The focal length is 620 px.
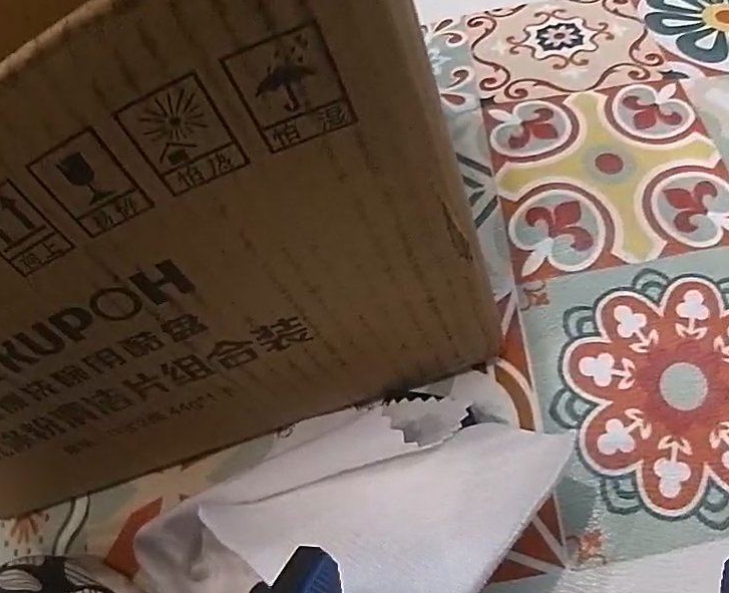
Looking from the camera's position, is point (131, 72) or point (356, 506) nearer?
point (131, 72)

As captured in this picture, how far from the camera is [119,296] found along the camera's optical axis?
0.139m

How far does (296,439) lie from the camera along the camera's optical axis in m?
0.203

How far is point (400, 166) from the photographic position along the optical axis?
0.402 ft

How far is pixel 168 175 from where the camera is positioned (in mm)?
115

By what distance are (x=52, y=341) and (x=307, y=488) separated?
7.9 cm

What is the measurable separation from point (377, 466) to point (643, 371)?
90mm

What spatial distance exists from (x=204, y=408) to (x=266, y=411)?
0.021 metres

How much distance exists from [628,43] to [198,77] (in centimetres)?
25.0

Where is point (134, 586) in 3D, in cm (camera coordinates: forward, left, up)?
(20.1, 9.1, -10.0)

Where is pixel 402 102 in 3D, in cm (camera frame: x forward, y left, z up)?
(11.1, -0.6, 3.6)

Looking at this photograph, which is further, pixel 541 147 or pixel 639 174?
pixel 541 147

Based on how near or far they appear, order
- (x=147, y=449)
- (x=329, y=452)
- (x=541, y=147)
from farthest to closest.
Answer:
(x=541, y=147)
(x=147, y=449)
(x=329, y=452)

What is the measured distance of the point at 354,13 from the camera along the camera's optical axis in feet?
0.310

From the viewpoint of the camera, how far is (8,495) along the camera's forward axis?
0.215 m

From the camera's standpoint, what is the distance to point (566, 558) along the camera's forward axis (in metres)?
0.158

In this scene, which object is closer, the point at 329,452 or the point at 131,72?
the point at 131,72

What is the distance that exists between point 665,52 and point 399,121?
0.219 metres

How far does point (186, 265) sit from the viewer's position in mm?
136

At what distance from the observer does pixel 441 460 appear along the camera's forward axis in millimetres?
155

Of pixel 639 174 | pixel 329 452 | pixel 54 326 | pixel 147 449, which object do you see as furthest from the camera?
pixel 639 174

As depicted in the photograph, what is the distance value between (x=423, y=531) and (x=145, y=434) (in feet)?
0.343

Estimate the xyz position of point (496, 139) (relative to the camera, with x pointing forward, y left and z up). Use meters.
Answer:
(0.257, -0.054, 0.068)
